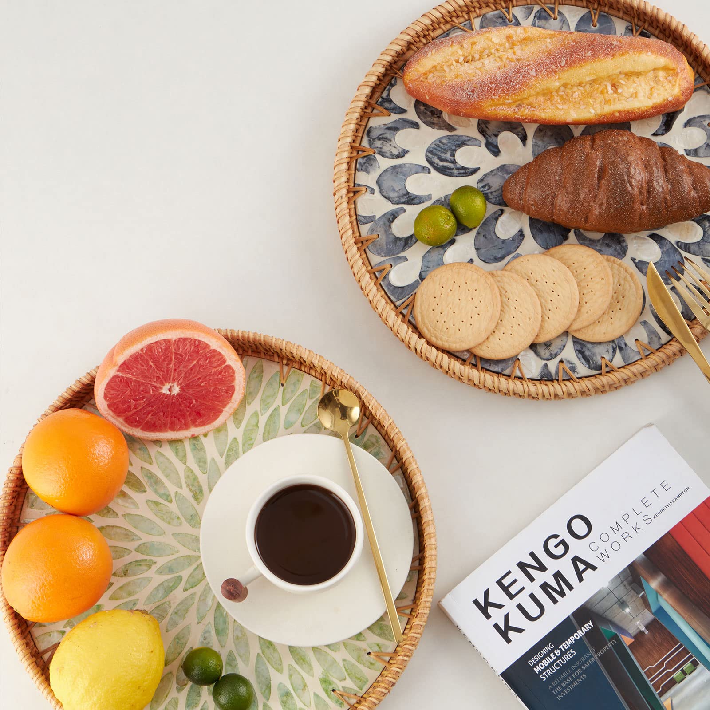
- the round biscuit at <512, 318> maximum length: 2.4 inches
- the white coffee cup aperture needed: 2.9 inches
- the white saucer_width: 5.6 inches
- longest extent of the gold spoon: 7.1 inches
